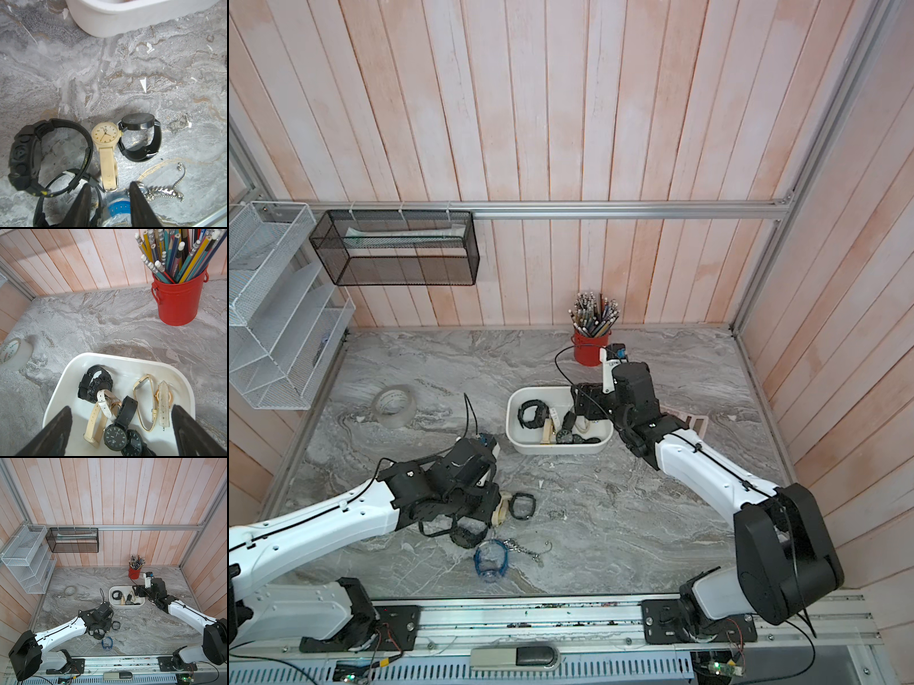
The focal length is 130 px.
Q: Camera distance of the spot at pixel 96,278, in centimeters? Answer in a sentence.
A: The depth of the spot at pixel 96,278 is 49.7 centimetres.
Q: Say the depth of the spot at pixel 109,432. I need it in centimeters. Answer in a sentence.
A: The distance between the lens and the spot at pixel 109,432 is 22.2 centimetres.
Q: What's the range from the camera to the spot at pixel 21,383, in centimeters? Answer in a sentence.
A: The camera is separated from the spot at pixel 21,383 by 42.8 centimetres.
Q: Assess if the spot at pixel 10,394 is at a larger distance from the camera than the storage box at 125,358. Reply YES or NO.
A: YES
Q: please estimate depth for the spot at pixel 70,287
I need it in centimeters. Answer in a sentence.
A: The depth at the spot at pixel 70,287 is 57.7 centimetres.
